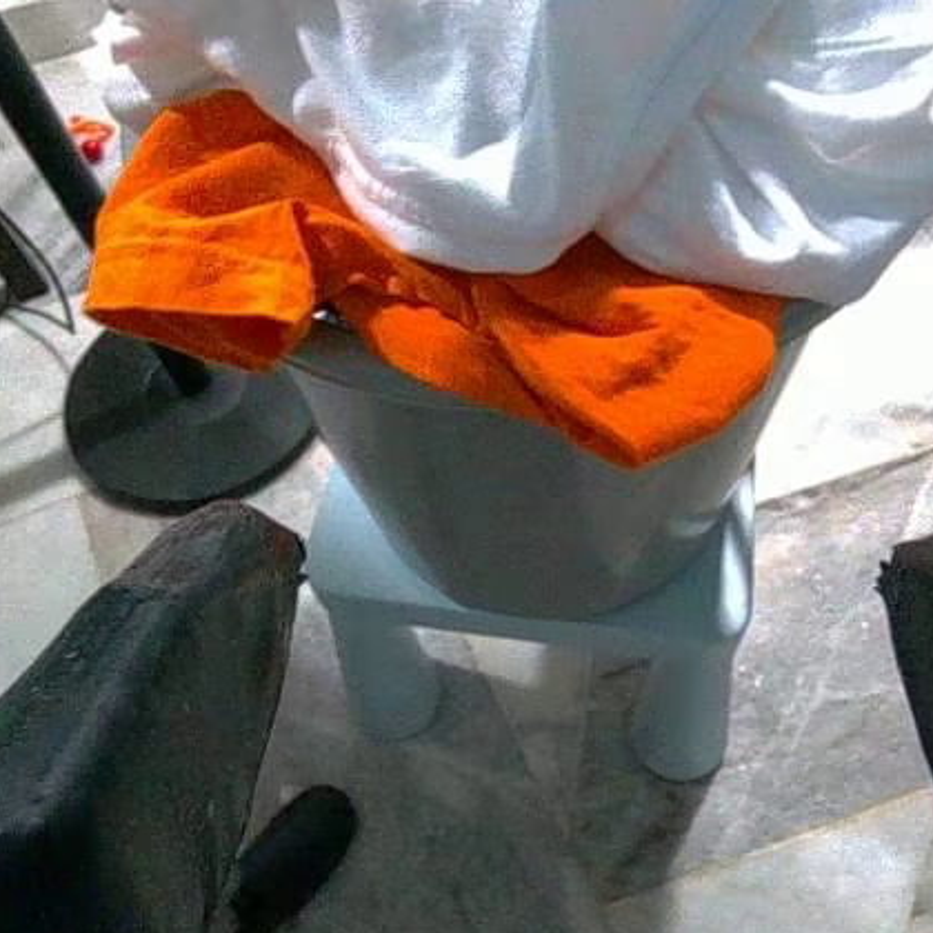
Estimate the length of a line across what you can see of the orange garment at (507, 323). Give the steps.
Actual span ≈ 22.1 cm
Endpoints: (113, 188), (744, 404)
Apparent span = √((744 - 113)² + (404 - 188)²) = 667 px
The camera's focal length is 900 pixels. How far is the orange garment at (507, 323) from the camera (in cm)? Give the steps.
Distance = focal length · actual span / apparent span = 900 · 22.1 / 667 = 29.8 cm
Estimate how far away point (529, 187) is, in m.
0.27
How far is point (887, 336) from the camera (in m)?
1.07
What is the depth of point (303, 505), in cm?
100.4
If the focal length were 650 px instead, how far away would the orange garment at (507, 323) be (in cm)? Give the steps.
Distance = focal length · actual span / apparent span = 650 · 22.1 / 667 = 21.5 cm
